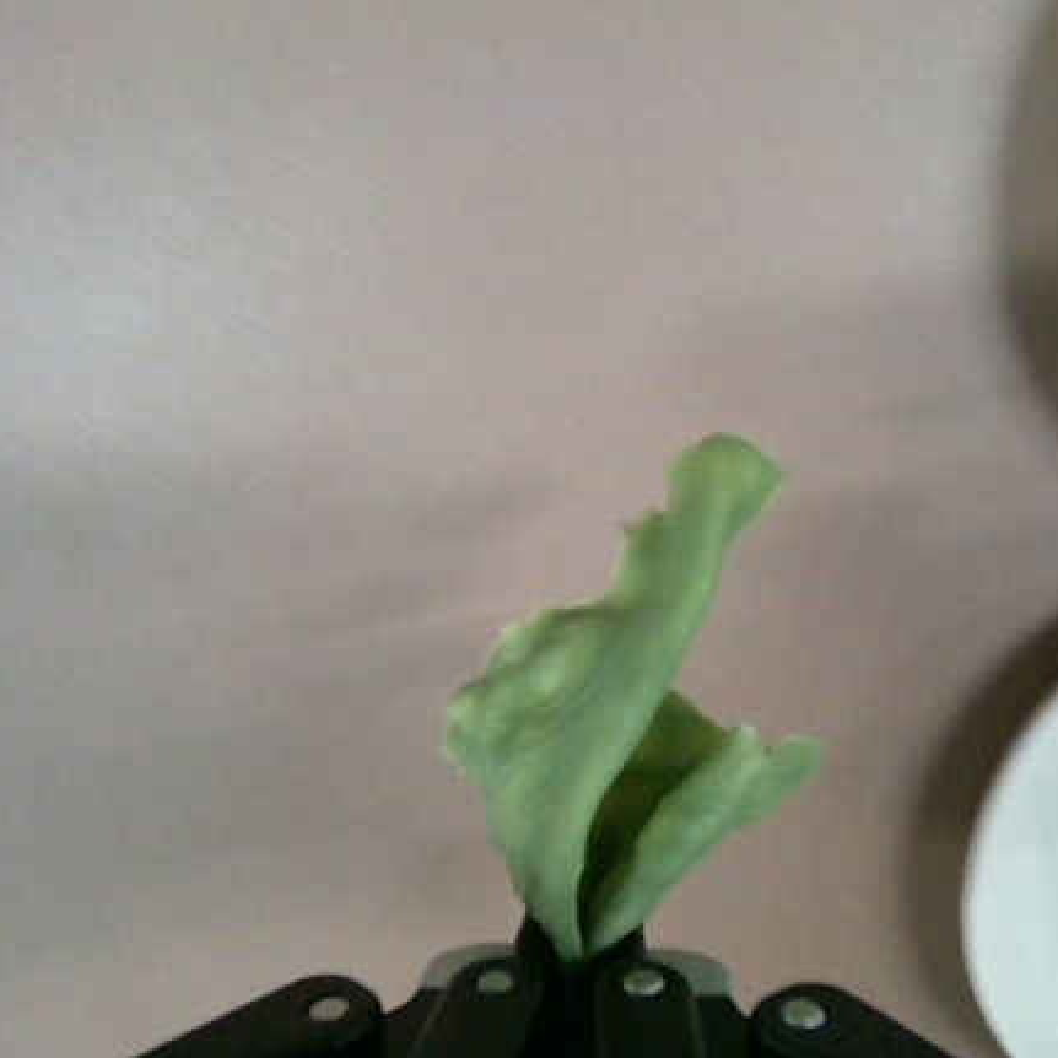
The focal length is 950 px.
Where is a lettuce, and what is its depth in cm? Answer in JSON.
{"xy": [607, 784], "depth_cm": 13.4}
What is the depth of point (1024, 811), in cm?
27.6
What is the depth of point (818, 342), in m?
0.253
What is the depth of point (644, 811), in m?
0.140
